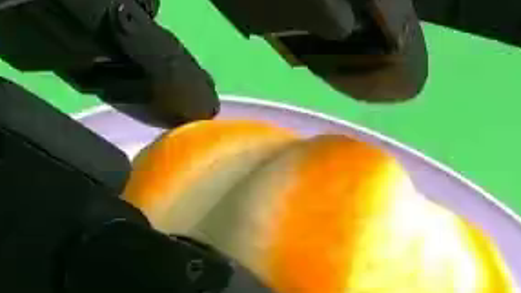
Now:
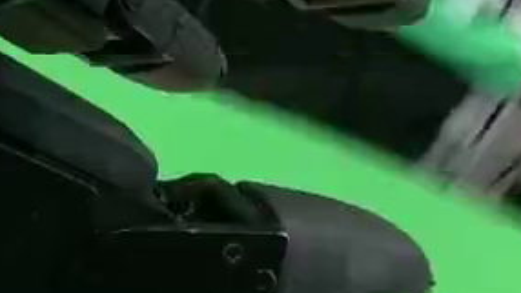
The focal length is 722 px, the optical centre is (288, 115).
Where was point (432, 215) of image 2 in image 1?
out of view
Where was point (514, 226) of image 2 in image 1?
out of view
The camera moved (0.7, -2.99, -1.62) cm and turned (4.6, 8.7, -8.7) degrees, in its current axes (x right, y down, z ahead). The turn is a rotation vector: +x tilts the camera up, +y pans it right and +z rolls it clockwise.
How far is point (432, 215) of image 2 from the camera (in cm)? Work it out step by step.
In image 1: out of view, so can't triangulate
Estimated depth ≈ 52.6 cm
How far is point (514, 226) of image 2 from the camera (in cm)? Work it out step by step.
In image 1: out of view, so can't triangulate
Estimated depth ≈ 59.3 cm
